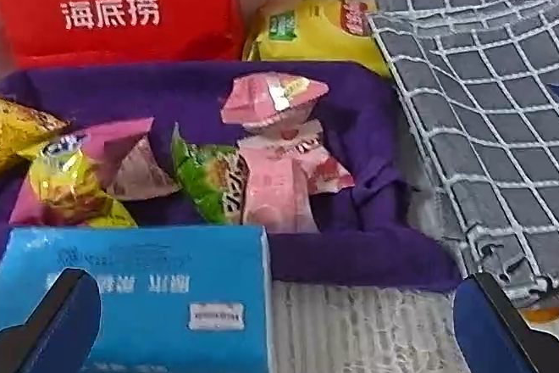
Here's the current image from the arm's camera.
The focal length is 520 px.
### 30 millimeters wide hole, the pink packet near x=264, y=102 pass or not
no

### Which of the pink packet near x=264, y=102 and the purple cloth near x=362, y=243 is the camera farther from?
Of the pink packet near x=264, y=102 and the purple cloth near x=362, y=243, the one with the larger depth is the pink packet.

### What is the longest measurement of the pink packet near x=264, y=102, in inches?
The estimated length of the pink packet near x=264, y=102 is 2.6 inches.

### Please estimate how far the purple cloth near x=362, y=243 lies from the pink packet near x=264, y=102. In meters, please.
The purple cloth near x=362, y=243 and the pink packet near x=264, y=102 are 0.135 meters apart.

